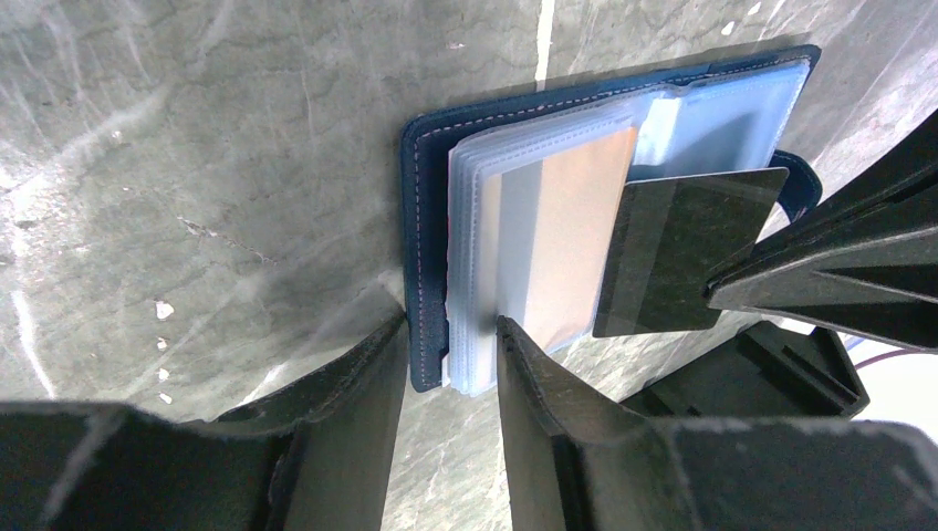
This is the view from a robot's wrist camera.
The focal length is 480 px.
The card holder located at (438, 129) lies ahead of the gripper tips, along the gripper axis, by 0.015 meters.
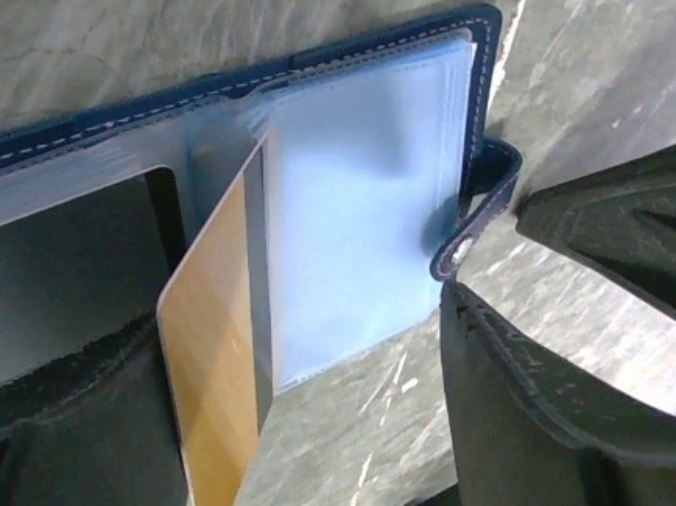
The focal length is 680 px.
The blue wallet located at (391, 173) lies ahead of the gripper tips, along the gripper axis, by 0.038 meters.
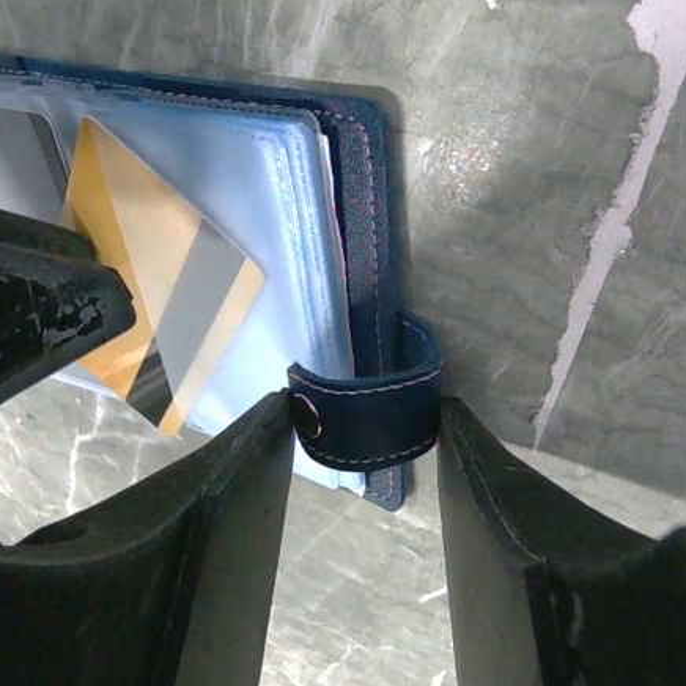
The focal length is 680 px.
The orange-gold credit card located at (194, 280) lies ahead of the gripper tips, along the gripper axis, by 0.029 meters.
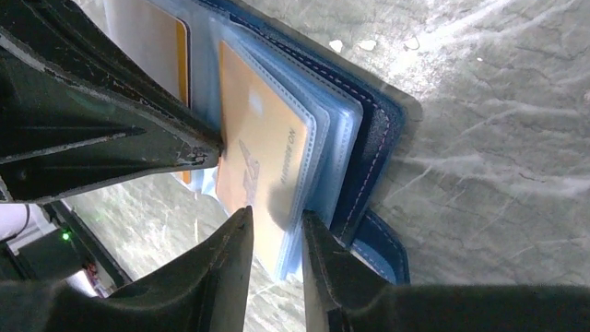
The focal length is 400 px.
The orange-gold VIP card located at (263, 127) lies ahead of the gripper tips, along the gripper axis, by 0.018 meters.
